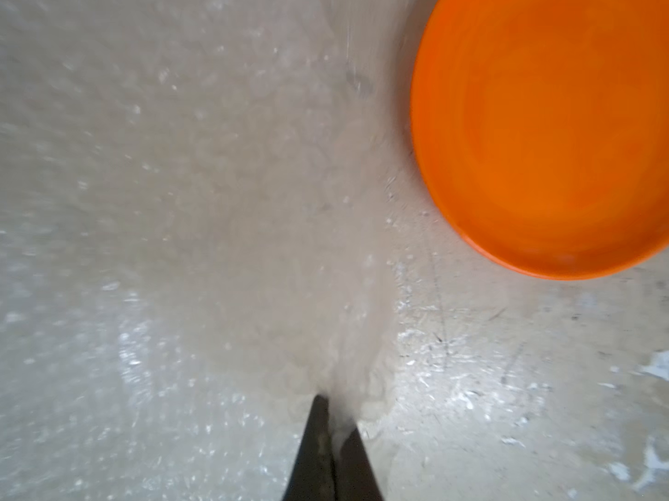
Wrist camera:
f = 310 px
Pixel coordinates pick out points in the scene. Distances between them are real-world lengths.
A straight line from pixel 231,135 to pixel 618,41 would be 19cm long.
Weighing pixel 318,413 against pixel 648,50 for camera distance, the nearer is pixel 318,413.
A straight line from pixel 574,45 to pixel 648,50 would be 4cm long.
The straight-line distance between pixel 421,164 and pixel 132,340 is 17cm.
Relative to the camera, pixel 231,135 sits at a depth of 15cm.
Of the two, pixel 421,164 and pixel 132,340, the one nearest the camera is pixel 421,164.
